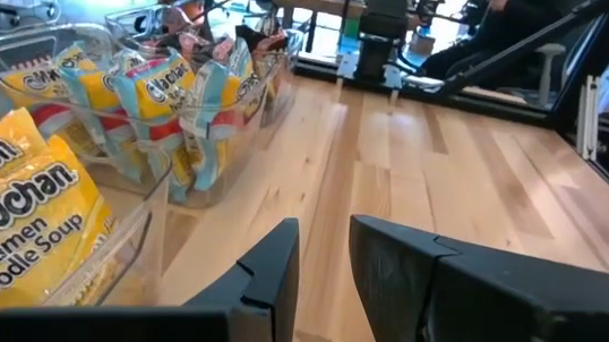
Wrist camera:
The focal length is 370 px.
sensor-to-point at (x=73, y=142) distance (m) = 0.354
measured depth of the point at (x=341, y=180) (m) = 0.431
the point at (x=598, y=92) vs the point at (x=8, y=145) farther = point at (x=598, y=92)
the point at (x=248, y=236) depth (from camera) (m) = 0.323
the point at (x=486, y=156) depth value (m) = 0.561
the point at (x=607, y=30) observed depth (m) = 0.632
